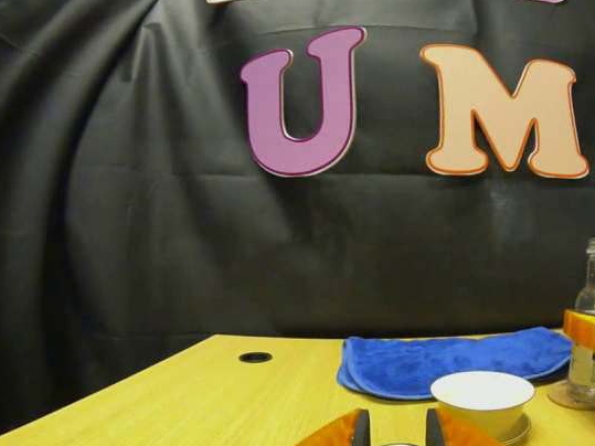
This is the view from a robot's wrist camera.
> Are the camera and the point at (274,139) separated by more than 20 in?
Yes
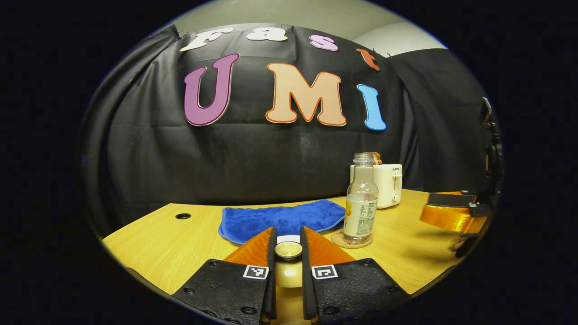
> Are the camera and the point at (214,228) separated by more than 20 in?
No
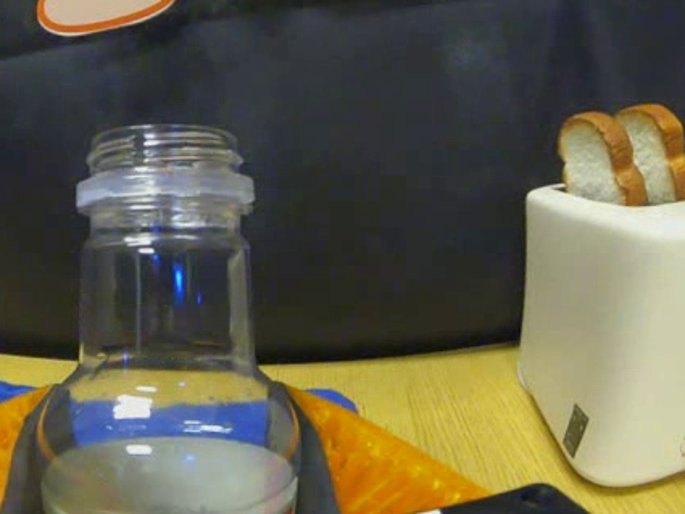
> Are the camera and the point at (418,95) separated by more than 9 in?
Yes
